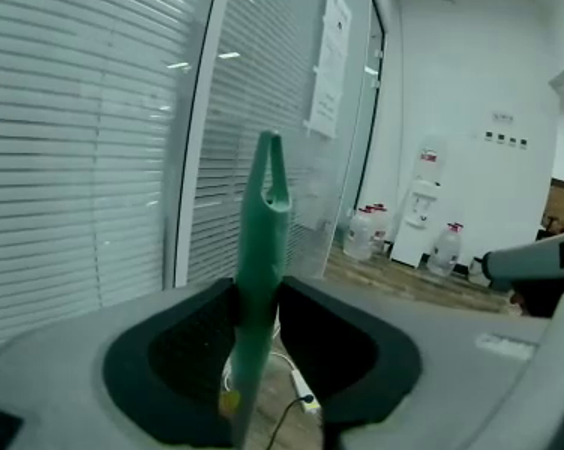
Input: Please tell me the depth of the spot at column 455, row 99 as seen from the camera. Answer in a sentence.
Output: The range from the camera to the spot at column 455, row 99 is 1.88m.
Input: What depth would a depth sensor at the camera report for the spot at column 96, row 15? Answer in a sentence.
Output: From the lens, the spot at column 96, row 15 is about 0.17m away.
Input: Give the 3D distance separating the spot at column 405, row 119 and the spot at column 447, row 213. Answer in a sentence.
Output: Measured point to point, the spot at column 405, row 119 and the spot at column 447, row 213 are 1.10m apart.
Input: distance camera the spot at column 357, row 119
Answer in a sentence.
Output: The spot at column 357, row 119 lies at roughly 1.38m from the camera.
Input: How far off is the spot at column 453, row 167 from whoever took this picture? Answer in a sentence.
Output: Seen from the camera, the spot at column 453, row 167 lies at a depth of 2.07m.
Input: For this image, determine the depth of the spot at column 447, row 213. Answer in a sentence.
Output: The depth at the spot at column 447, row 213 is 2.18m.
Input: What distance is the spot at column 405, row 119 from the camera at? Answer in a sentence.
Output: The spot at column 405, row 119 lies at roughly 2.18m from the camera.
